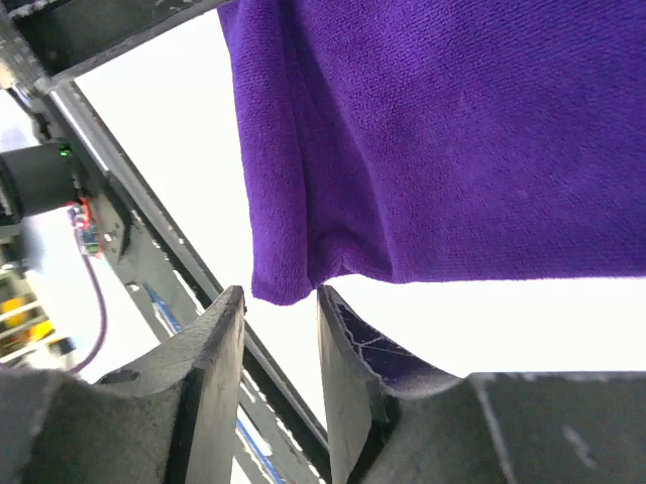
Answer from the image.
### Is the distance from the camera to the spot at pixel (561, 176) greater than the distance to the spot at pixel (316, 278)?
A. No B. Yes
A. No

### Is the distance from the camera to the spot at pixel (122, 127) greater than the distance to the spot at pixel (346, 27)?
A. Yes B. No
A. Yes

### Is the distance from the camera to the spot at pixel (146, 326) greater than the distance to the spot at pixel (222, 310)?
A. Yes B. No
A. Yes

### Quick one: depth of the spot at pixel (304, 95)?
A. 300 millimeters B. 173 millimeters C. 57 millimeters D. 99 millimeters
B. 173 millimeters

